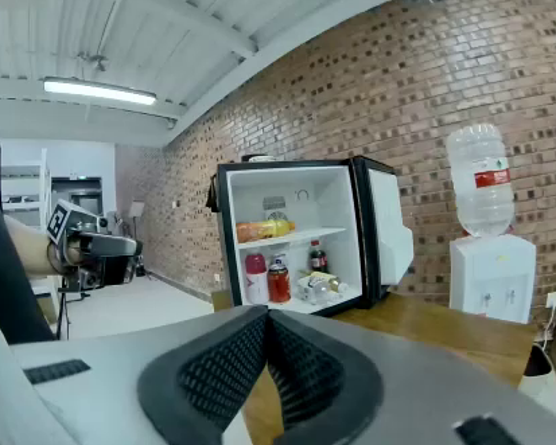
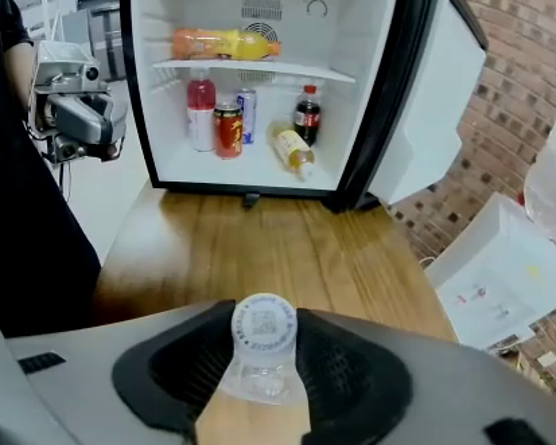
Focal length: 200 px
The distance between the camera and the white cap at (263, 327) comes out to ten centimetres.
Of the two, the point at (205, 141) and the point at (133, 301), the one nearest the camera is the point at (133, 301).
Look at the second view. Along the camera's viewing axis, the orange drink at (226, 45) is thirty centimetres out.
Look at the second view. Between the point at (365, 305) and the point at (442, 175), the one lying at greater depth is the point at (442, 175).
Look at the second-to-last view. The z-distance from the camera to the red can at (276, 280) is sixty-three centimetres.
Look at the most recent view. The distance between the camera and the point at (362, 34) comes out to twenty-six centimetres.
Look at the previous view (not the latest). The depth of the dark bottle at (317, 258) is seventy-six centimetres.
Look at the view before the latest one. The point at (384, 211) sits sixty-five centimetres from the camera.
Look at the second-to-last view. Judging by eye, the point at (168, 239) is three hundred thirty-seven centimetres from the camera.
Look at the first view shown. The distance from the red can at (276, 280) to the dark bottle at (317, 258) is twenty-one centimetres.
